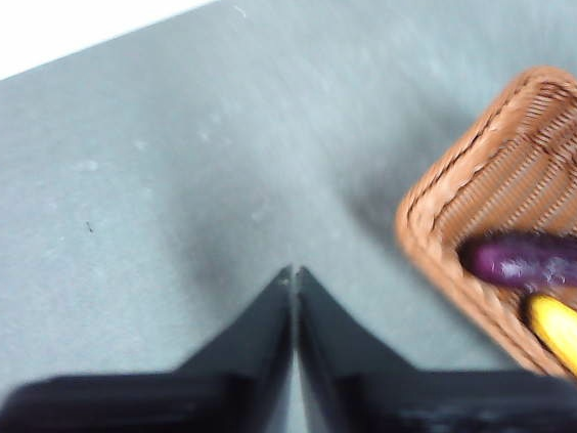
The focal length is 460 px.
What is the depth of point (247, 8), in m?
0.69
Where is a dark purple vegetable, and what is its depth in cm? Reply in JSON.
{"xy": [505, 259], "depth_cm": 44.0}
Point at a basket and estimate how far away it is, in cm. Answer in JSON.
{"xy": [530, 167], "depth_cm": 48.9}
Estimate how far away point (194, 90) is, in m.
0.63
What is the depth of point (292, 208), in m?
0.55
